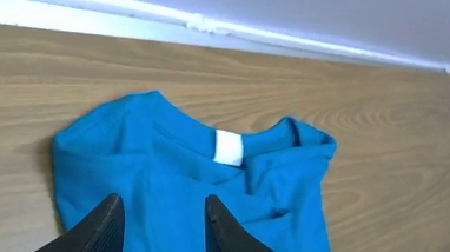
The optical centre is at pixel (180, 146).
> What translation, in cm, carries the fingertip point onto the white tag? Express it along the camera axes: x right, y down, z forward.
[4.1, -1.6, 18.5]
